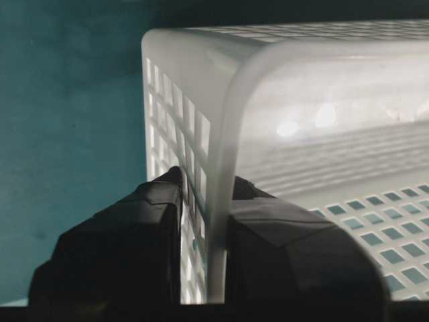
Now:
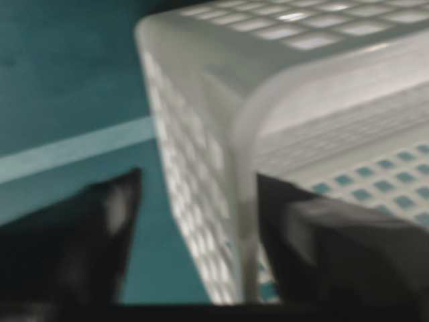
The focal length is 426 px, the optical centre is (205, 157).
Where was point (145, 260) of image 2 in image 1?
out of view
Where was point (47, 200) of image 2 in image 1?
out of view
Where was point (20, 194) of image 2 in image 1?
out of view
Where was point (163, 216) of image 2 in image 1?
out of view
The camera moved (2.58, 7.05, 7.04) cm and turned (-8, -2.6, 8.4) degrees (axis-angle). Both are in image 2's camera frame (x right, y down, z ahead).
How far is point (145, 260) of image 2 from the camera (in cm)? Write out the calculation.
Match in image 1: out of view, so can't triangulate
Depth ≈ 28.1 cm
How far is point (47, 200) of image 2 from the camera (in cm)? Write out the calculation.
Match in image 1: out of view, so can't triangulate
Depth ≈ 22.9 cm
